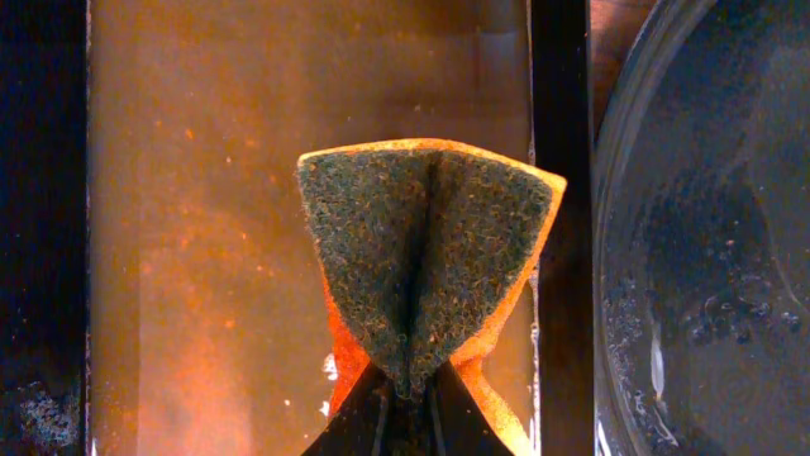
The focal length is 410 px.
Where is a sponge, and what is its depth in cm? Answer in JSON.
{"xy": [432, 210], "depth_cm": 9.2}
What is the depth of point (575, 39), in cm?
13.0
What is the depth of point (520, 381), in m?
0.16
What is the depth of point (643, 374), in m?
0.16
